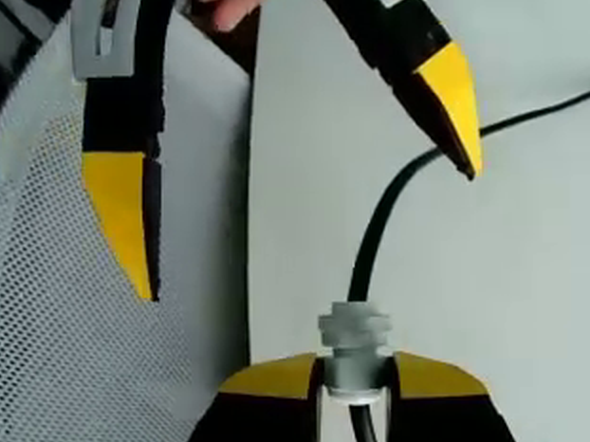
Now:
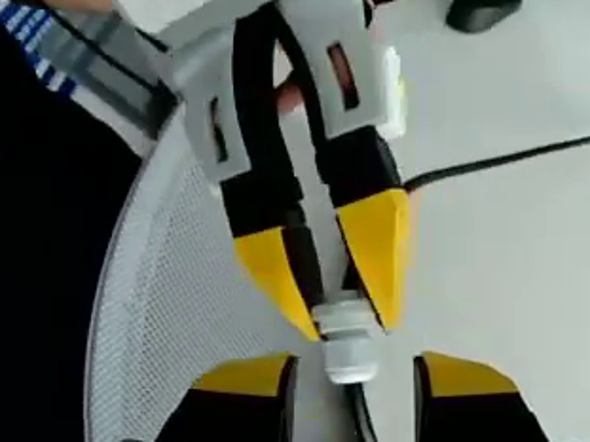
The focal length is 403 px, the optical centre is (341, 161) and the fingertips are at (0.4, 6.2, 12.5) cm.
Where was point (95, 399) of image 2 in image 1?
out of view
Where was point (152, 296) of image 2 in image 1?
[5, 287]
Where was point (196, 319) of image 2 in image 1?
[58, 309]
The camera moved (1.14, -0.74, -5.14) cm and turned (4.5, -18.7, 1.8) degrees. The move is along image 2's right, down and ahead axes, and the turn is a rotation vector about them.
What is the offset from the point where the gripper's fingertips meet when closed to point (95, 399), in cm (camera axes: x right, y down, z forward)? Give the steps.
Match in image 1: out of view, so can't triangulate
Estimated depth: about 16.9 cm
Right of the camera: about -14.1 cm
Down from the camera: about 13.6 cm
Offset = (right, down, depth) - fingertips = (-14.1, 13.6, 16.9) - (0.4, 6.2, 12.5) = (-14.5, 7.4, 4.4) cm
Is that point where the fingertips would close? no
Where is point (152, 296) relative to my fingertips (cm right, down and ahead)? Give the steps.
Match in image 1: (5, 287)
Lens distortion: too large to triangulate
Estimated depth: about 24.3 cm
Right of the camera: about -12.9 cm
Down from the camera: about 9.2 cm
Offset = (right, down, depth) - fingertips = (-12.9, 9.2, 24.3) - (0.4, 6.2, 12.5) = (-13.3, 3.0, 11.8) cm
Is that point where the fingertips would close? no
